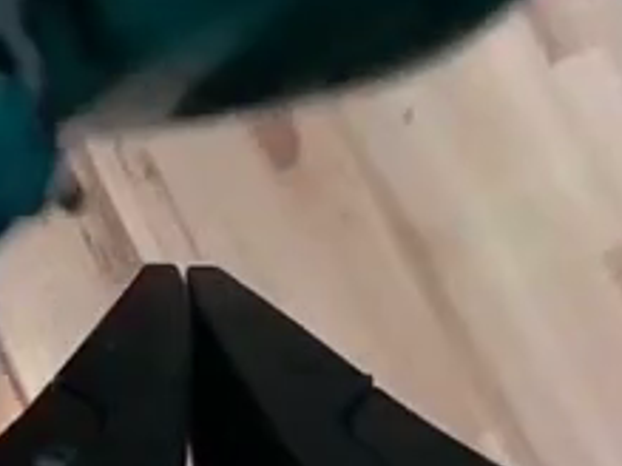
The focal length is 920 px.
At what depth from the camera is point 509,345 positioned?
1.023 feet

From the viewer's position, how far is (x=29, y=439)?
6.5 centimetres

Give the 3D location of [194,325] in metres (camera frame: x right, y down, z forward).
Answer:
(-0.012, 0.009, 0.091)

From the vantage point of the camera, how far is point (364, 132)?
11.97 inches

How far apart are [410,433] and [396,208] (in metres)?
0.231

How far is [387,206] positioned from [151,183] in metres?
0.086

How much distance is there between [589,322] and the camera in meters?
0.344

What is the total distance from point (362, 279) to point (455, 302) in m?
0.038

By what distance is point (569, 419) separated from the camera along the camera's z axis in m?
0.318

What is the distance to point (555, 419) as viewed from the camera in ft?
1.031

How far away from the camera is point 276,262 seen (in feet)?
0.856

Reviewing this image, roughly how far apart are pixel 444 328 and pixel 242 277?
74 millimetres

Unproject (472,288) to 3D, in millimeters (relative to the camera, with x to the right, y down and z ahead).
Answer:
(49, 17, 311)

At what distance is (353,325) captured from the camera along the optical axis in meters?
0.272

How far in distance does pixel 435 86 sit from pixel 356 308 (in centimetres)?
10.0

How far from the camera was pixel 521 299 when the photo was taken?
12.77 inches

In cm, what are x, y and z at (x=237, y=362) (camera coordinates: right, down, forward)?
(-0.7, 1.1, 8.2)

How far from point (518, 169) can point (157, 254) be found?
0.162 m
